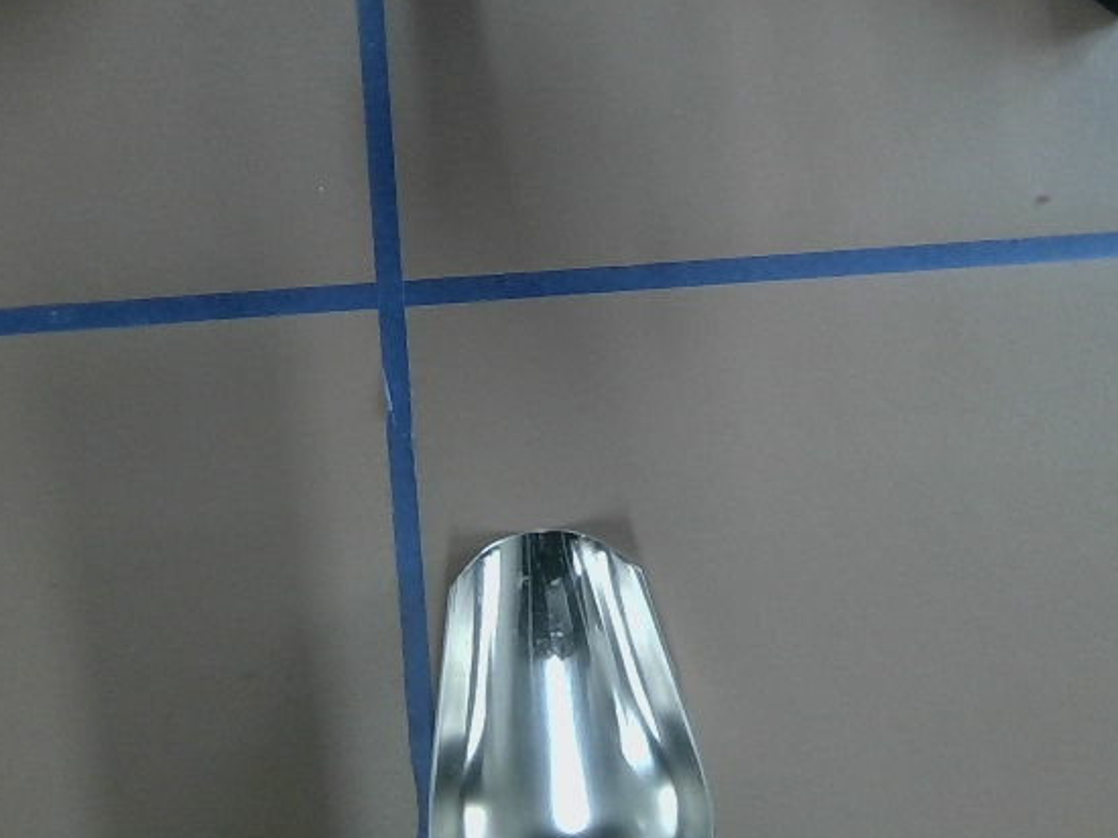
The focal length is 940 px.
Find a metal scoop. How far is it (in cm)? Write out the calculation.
Location: (562, 731)
Edge pixels: (436, 700), (681, 700)
Span in pixels = 681 − 436 = 245 px
True span ≈ 9.1 cm
Depth = focal length × true span ÷ span in pixels = 940 × 9.1 ÷ 245 = 34.9 cm
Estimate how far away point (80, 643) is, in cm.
34.7
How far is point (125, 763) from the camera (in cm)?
34.8
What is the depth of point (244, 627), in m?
0.351
